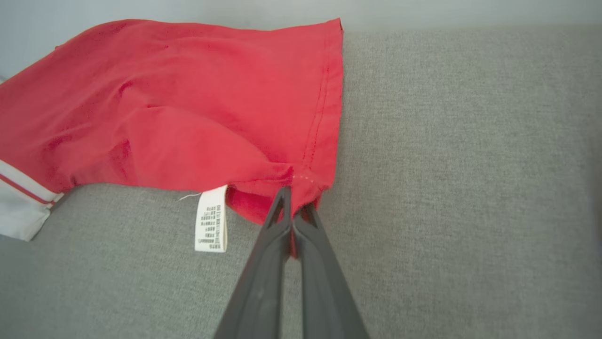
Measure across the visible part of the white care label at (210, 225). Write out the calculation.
True size ≈ 3.2 cm
Endpoints: (210, 190), (210, 252)
Size in the image = 252 − 190 = 62 px
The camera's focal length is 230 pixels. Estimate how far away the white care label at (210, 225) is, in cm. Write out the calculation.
Depth = focal length × true size / size in the image = 230 × 3.2 / 62 = 11.9 cm
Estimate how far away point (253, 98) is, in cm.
20.1
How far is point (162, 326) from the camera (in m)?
0.147
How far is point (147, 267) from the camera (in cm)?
16.4
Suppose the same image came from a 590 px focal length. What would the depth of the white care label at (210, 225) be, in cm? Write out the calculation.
Depth = focal length × true size / size in the image = 590 × 3.2 / 62 = 30.5 cm
